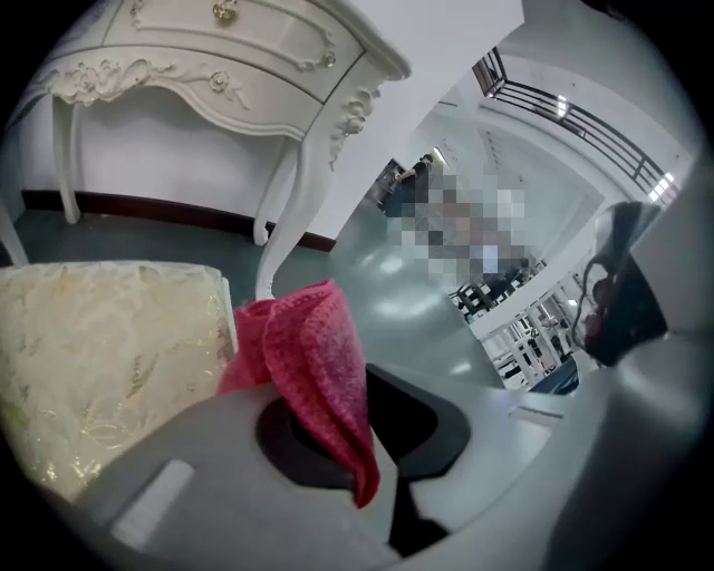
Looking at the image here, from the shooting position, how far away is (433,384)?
0.246 ft

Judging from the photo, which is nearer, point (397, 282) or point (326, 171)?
point (326, 171)

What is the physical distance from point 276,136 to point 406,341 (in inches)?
50.45

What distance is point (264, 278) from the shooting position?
47.0 centimetres

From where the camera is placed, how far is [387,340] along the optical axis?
3.160ft

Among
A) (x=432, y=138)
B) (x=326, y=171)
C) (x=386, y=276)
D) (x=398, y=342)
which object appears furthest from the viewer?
(x=432, y=138)

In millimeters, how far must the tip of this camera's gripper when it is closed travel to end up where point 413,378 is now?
36

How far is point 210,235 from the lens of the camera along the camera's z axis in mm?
614

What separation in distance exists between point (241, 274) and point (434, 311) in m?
1.694

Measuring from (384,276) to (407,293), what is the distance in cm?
29.4

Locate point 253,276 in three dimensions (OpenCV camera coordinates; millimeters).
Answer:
(-448, -36, 661)

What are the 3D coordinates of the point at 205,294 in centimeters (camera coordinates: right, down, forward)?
(-14.5, 1.0, 12.9)

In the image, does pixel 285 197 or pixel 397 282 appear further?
pixel 397 282

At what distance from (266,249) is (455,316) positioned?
2.257 meters

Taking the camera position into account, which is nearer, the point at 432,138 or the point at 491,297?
the point at 491,297

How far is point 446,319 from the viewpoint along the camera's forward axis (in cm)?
173.5

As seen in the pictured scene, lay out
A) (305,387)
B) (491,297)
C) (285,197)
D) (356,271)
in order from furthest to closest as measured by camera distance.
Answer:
1. (491,297)
2. (356,271)
3. (285,197)
4. (305,387)

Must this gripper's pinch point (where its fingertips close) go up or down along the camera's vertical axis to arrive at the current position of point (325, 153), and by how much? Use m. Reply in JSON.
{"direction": "up", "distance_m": 0.301}

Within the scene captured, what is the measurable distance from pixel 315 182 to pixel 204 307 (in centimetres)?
29.1

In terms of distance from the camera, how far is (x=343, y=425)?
70 millimetres

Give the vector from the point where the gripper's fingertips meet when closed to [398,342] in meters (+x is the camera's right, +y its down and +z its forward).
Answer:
(0.253, 0.316, 0.899)

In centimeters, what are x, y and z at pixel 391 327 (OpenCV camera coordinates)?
(22.0, 28.1, 106.3)

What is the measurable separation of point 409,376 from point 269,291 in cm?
55.3

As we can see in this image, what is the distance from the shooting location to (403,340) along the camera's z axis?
3.462 feet

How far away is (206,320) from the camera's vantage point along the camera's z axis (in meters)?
0.120

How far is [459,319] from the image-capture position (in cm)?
200.4

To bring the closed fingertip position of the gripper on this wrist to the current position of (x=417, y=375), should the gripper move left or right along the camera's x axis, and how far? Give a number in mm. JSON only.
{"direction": "right", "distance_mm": 26}
